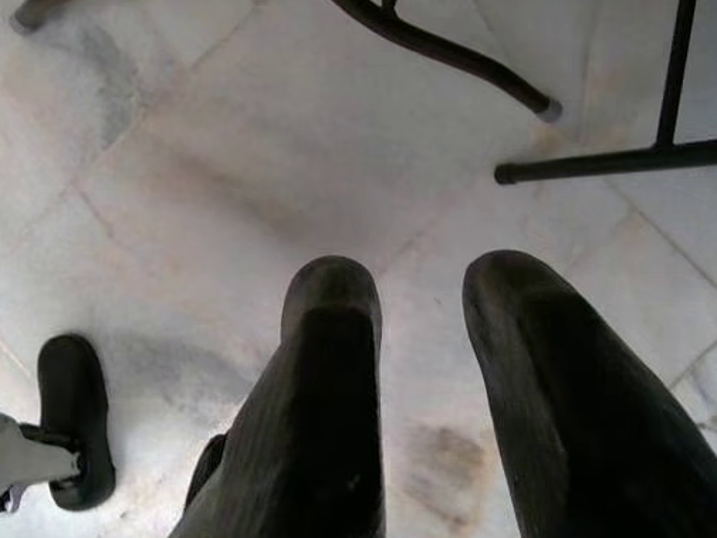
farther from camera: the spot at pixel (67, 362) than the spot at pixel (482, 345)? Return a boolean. True
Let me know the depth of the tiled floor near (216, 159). Roughly 0.656 metres.
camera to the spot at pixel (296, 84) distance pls 0.656 metres.
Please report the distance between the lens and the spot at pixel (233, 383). Somewhere near 0.651 metres.
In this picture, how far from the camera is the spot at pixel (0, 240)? Maybe 0.657 metres.
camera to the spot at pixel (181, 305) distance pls Maybe 0.653 metres.
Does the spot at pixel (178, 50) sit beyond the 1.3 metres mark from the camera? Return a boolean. False
